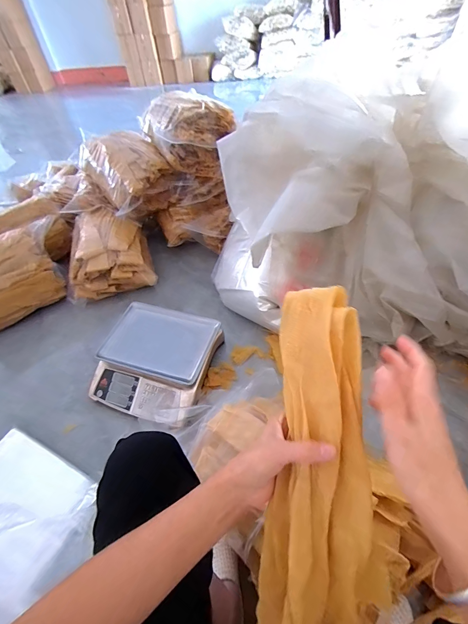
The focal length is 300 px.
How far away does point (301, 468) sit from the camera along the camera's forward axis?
0.310 m

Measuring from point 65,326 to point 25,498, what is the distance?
0.604 metres

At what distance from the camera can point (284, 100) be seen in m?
0.855

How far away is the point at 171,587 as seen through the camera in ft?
0.977

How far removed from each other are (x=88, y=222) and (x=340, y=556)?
124.5 centimetres

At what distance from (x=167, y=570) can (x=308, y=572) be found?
0.137m

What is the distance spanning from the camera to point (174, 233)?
128.4cm

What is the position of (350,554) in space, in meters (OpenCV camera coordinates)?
(0.110, 0.230, 0.285)

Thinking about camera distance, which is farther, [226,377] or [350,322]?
[226,377]

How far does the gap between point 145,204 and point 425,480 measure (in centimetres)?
127.8

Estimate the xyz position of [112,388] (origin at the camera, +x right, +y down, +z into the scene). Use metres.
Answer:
(-0.363, 0.227, 0.899)

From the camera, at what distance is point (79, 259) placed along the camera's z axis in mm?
1096

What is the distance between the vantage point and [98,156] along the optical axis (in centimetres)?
115.9

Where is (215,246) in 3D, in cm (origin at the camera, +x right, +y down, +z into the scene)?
(-7.6, -27.7, 126.7)

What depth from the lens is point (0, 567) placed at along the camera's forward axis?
58.9cm

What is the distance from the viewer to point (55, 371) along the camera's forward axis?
104.1 centimetres

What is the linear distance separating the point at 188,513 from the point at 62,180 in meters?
1.477

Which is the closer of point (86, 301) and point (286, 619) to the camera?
point (286, 619)

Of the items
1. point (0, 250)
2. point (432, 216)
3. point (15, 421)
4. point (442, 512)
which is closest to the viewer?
point (442, 512)

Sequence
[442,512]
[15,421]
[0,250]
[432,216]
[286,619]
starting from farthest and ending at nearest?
[0,250] > [15,421] > [432,216] > [286,619] > [442,512]

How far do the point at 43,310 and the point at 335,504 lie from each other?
3.914 ft

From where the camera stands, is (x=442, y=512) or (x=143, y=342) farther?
(x=143, y=342)

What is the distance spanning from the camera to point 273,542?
0.330 metres
